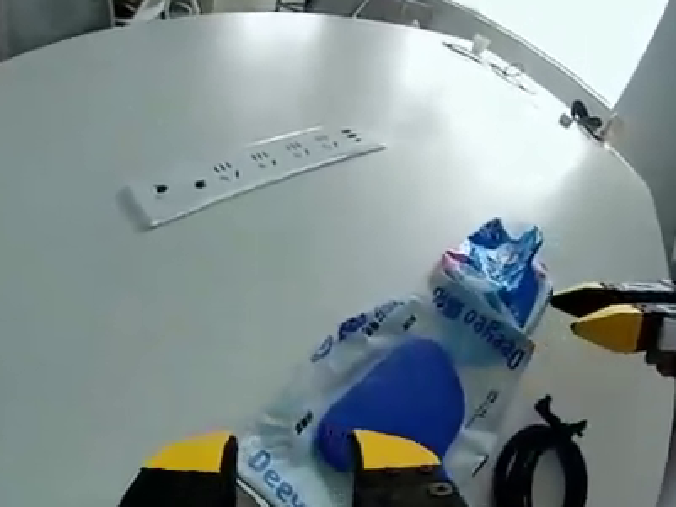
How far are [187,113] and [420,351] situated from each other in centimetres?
34.0

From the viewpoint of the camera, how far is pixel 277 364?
20.7 cm

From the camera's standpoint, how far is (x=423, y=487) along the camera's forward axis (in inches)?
2.91

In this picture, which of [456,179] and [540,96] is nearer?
[456,179]

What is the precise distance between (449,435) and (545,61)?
237.7cm

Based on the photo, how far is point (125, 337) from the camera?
0.606ft

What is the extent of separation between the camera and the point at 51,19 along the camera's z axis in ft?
2.407

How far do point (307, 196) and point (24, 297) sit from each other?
0.810ft

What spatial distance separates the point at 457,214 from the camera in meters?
0.372

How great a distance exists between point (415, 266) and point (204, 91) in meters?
0.332

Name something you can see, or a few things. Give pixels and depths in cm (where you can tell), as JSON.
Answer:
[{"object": "flat white power strip", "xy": [250, 172], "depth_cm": 31.4}, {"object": "crinkly clear plastic bag", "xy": [371, 405]}]

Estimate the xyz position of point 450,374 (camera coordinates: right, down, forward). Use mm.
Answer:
(80, 82, 228)

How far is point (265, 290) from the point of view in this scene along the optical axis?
23.9 centimetres

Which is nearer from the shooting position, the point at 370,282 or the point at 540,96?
the point at 370,282

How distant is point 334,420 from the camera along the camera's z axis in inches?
7.27

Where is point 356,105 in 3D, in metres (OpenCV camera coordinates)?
(0.031, -0.212, 0.478)

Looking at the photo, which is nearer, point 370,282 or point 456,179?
point 370,282

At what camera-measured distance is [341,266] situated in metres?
0.274
